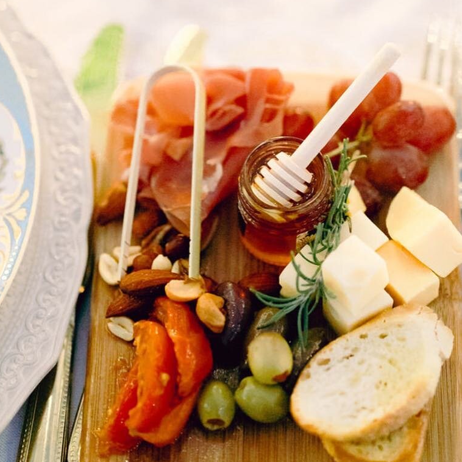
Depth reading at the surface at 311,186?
About 52.3cm
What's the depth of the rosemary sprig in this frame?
About 51.7cm
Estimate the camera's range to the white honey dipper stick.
About 51.2cm
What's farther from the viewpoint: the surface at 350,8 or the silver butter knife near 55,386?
The surface at 350,8
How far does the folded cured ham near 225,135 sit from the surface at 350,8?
About 10.8cm
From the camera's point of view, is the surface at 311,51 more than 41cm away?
Yep
